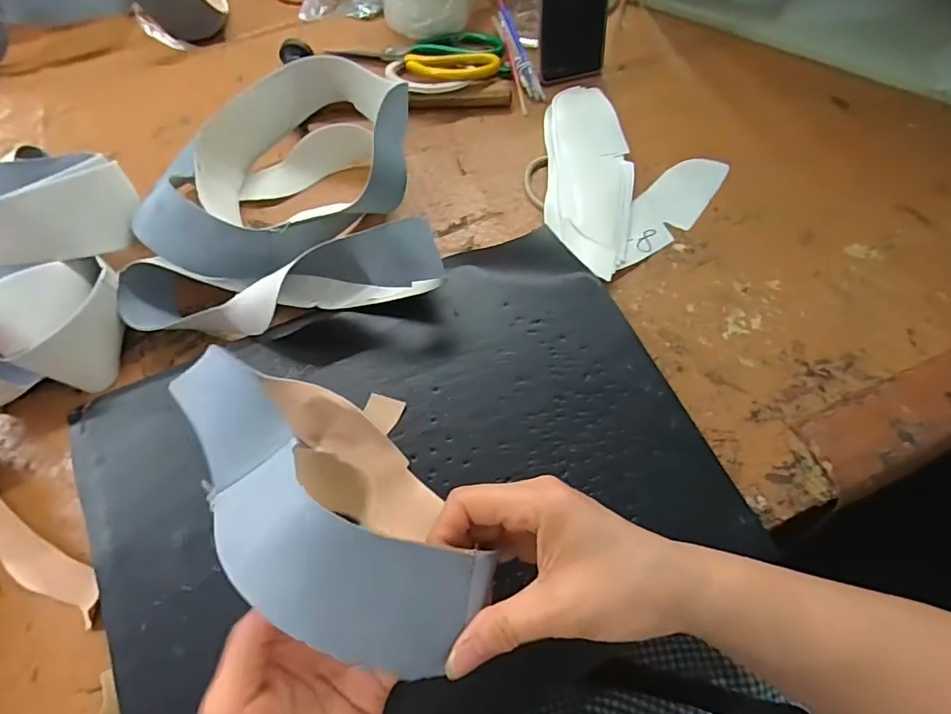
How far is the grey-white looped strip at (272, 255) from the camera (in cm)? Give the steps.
Edge pixels: (118, 274), (445, 274)
Real size ≈ 27.1 cm
Size in the image = 445 − 118 = 327 px
Focal length ≈ 520 px
Depth = focal length × real size / size in the image = 520 × 27.1 / 327 = 43.1 cm
